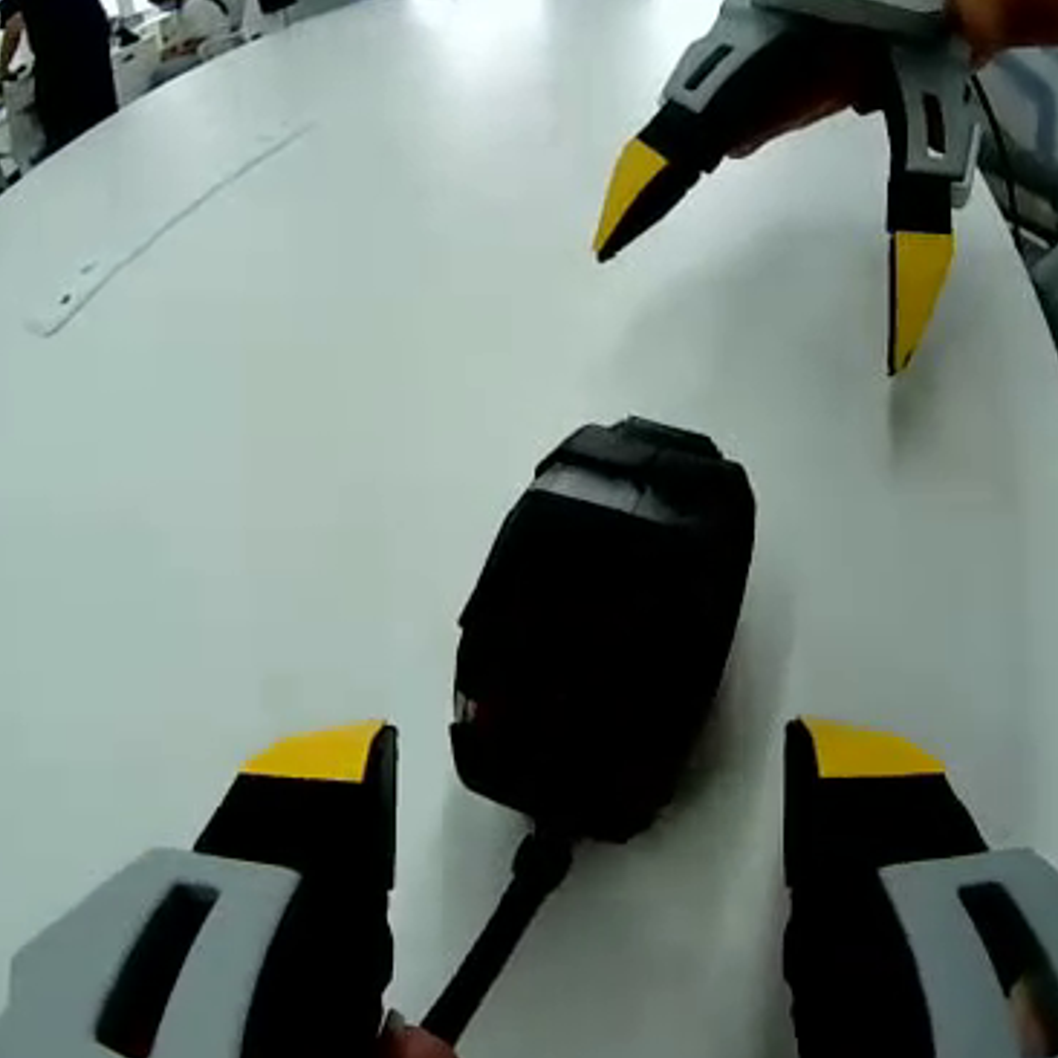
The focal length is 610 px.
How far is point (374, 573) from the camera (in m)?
0.189
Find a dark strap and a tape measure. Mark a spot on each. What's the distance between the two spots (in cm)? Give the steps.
Dark strap: at (501, 943), depth ≈ 11.3 cm
Tape measure: at (605, 614), depth ≈ 9.3 cm
Offset across the image ≈ 10.1 cm
Depth offset = 11.3 − 9.3 = 2.0 cm
Total distance = √(offset across the image² + depth offset²) = √(10.1² + 2.0²) = 10.3 cm
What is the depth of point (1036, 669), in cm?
16.7
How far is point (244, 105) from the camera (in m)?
0.541
